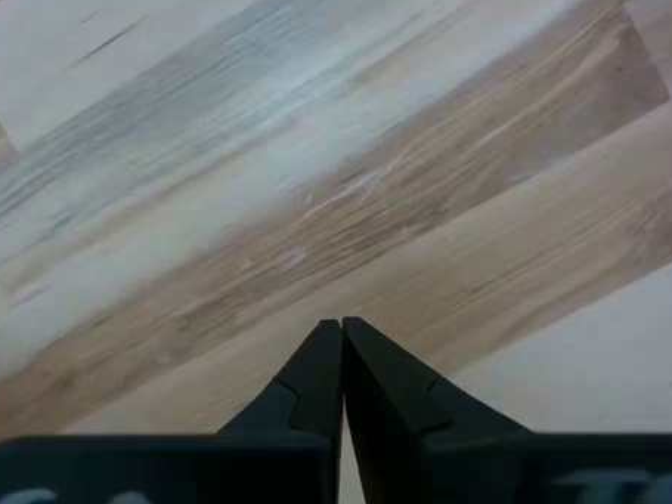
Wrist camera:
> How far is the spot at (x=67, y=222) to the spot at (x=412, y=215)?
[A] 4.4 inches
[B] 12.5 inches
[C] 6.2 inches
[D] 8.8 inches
[A]
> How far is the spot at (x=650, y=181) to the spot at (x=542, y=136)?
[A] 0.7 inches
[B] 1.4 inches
[B]
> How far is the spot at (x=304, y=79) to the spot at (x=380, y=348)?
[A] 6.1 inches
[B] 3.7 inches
[B]
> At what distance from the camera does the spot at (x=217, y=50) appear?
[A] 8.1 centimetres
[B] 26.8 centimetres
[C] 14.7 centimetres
[C]
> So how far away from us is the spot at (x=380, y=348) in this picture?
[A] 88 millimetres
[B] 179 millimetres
[A]
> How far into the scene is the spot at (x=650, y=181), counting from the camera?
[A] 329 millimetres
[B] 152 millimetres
[B]
